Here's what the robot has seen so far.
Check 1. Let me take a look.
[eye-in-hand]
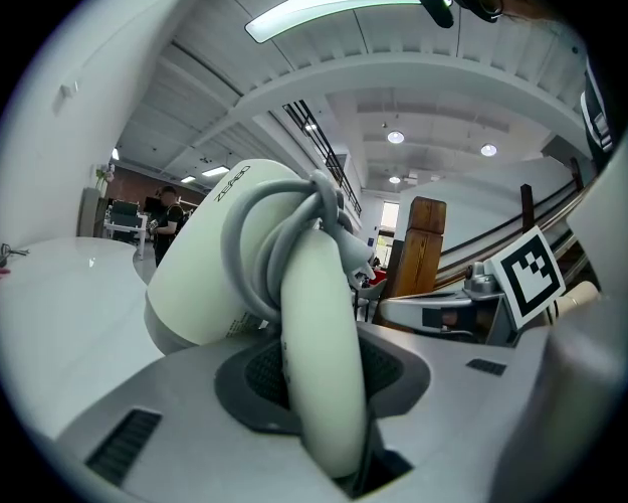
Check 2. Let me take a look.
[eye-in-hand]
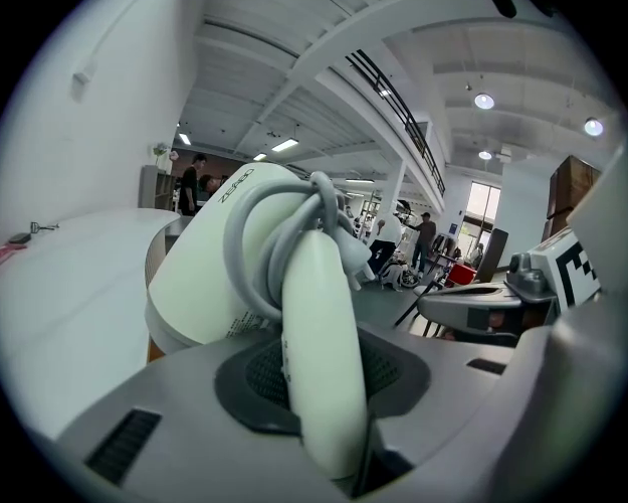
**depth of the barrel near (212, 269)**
approx. 8.6 cm

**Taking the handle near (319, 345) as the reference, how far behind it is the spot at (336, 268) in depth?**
approx. 2.4 cm

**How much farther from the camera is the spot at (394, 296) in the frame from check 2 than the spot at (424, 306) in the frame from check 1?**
198.8 cm

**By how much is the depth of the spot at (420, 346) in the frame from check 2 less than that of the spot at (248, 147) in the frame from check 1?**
242.3 cm

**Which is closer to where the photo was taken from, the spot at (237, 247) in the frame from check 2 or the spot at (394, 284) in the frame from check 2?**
the spot at (237, 247) in the frame from check 2

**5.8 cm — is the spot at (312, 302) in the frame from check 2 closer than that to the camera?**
nope

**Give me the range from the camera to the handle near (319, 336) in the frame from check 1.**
approx. 6.6 cm

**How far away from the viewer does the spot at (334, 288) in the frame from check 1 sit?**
approx. 8.0 cm

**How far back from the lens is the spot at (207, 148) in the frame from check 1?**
approx. 248.0 cm

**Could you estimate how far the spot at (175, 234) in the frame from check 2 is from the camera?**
approx. 109.0 cm

